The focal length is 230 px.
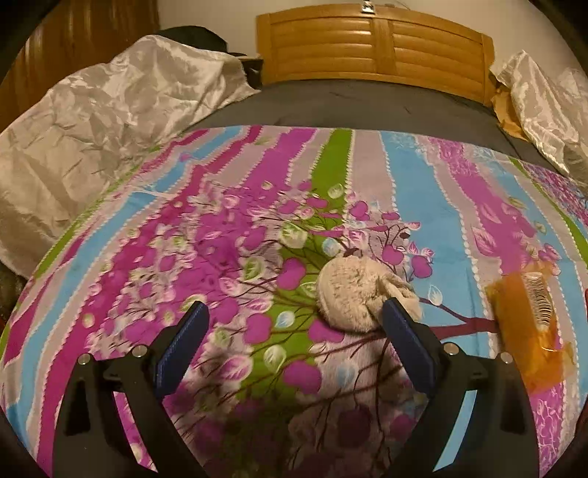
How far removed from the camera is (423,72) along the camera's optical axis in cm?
87.7

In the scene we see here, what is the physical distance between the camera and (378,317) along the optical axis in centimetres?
12.8

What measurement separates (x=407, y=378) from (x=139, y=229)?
340 millimetres

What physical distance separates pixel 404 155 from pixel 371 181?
12.3 cm

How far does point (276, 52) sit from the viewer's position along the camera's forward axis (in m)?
1.05

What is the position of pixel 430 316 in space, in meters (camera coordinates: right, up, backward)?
(0.103, -0.056, -0.145)

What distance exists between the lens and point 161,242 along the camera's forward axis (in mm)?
234

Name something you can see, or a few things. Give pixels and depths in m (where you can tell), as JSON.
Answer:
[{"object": "crumpled beige wad", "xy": [353, 291], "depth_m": 0.140}, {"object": "orange wrapper", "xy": [526, 324]}]

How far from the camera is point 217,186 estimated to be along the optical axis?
1.012 ft

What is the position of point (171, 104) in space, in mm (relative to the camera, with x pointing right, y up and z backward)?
(-598, 662, -805)

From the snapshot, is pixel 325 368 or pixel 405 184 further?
pixel 405 184

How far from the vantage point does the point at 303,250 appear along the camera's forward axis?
7.94 inches

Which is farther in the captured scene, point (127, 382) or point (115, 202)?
point (115, 202)

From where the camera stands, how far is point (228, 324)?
161mm

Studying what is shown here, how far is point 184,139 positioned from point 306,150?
0.40 meters

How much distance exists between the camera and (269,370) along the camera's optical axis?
133mm

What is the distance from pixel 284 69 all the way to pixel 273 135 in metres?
1.09
